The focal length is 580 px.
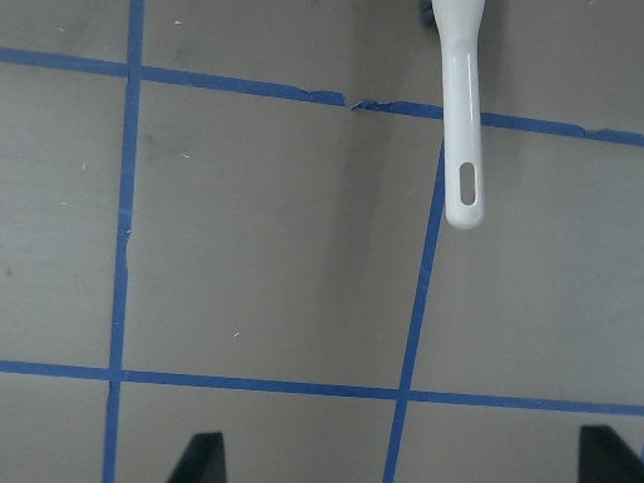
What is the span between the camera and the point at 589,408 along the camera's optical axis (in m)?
0.506

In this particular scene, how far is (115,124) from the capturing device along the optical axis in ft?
1.407

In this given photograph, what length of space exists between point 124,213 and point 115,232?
0.054 feet

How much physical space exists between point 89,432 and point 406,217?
12.34 inches

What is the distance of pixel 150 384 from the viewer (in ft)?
1.581

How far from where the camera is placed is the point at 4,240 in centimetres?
44.7

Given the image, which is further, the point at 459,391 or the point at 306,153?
the point at 459,391

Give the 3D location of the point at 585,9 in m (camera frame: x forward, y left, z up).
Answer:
(0.421, -0.197, 0.173)

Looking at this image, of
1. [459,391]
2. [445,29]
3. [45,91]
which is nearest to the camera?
[445,29]

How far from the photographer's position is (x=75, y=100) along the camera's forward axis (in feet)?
1.389

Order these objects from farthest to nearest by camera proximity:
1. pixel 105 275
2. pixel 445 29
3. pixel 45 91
1. pixel 105 275
2. pixel 45 91
3. pixel 445 29

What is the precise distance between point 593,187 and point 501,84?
11.3cm

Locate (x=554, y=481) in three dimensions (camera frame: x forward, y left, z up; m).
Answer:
(0.524, -0.213, -0.220)

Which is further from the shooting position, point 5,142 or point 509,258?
point 509,258

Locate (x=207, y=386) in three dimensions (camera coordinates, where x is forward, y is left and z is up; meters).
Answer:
(0.484, 0.094, -0.119)

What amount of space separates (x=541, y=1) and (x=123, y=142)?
324 millimetres

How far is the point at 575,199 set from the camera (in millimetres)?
457

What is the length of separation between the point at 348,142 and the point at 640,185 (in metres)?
0.240

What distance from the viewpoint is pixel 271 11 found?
41.4 centimetres

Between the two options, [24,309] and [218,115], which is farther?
[24,309]

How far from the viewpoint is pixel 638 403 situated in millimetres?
507

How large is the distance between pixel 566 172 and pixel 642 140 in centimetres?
6.5

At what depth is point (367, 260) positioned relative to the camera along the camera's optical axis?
463mm
